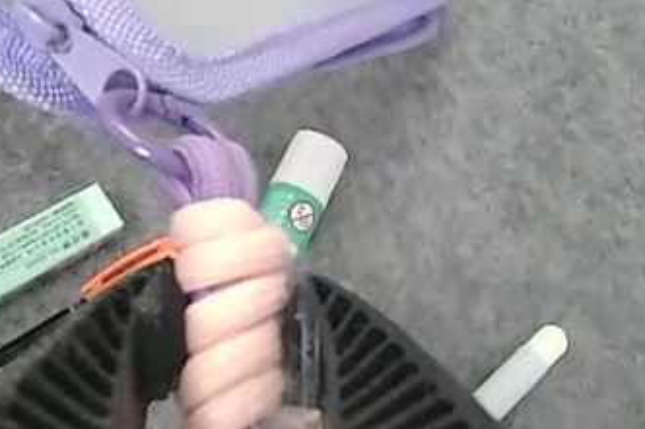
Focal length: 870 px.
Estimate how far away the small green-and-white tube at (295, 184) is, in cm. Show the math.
Actual size ~ 2.1 cm
Endpoints: (273, 174), (329, 201)
Size in the image = sqrt((329 - 273)**2 + (201 - 174)**2) = 62 px
Distance from the camera = focal length * actual size / size in the image = 870 * 2.1 / 62 = 29.5 cm
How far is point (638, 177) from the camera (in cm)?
35.3
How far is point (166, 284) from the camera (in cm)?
12.1
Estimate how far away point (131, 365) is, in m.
0.107
